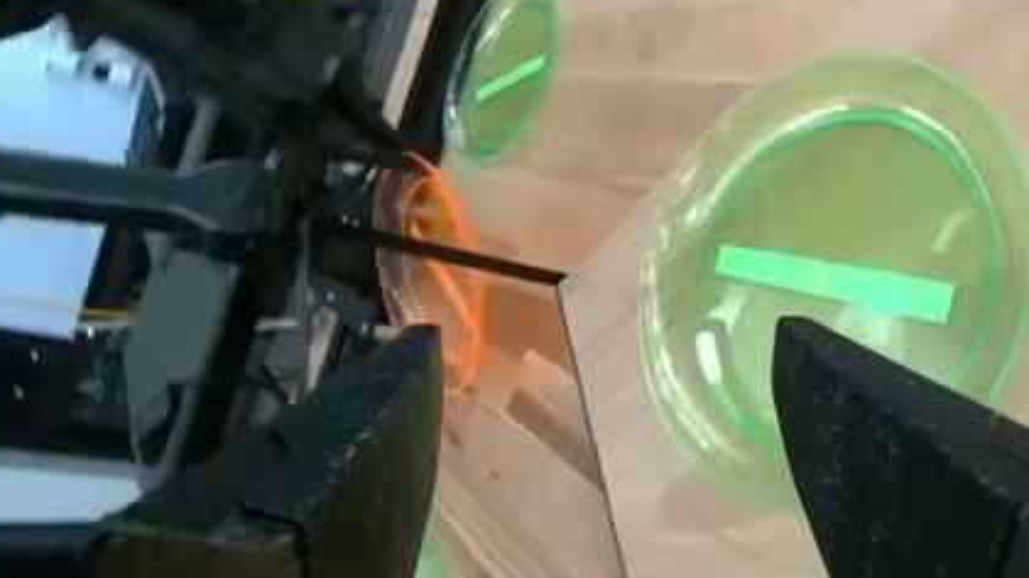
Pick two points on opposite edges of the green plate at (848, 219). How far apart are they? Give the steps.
Real size ≈ 15.8 cm
Edges: (645, 366), (1017, 168)
Size in pixels = √((1017 - 645)² + (366 - 168)²) = 421 px
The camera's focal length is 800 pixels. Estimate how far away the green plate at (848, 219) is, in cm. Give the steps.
Distance = focal length × real size / size in pixels = 800 × 15.8 / 421 = 30.0 cm
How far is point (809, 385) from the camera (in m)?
0.093
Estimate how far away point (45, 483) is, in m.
3.020
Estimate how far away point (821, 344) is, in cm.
9.5
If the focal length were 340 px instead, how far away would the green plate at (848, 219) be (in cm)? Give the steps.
Distance = focal length × real size / size in pixels = 340 × 15.8 / 421 = 12.8 cm
